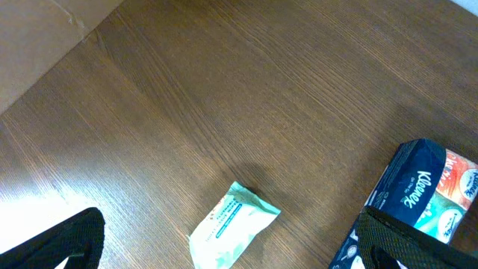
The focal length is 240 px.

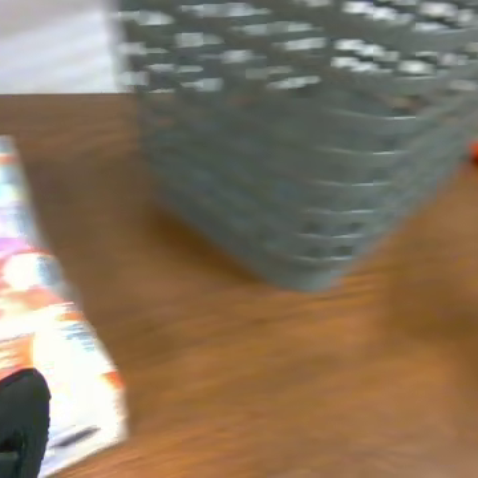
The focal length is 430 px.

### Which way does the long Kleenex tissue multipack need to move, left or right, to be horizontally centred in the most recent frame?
Right

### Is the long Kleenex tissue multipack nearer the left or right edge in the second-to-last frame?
Right

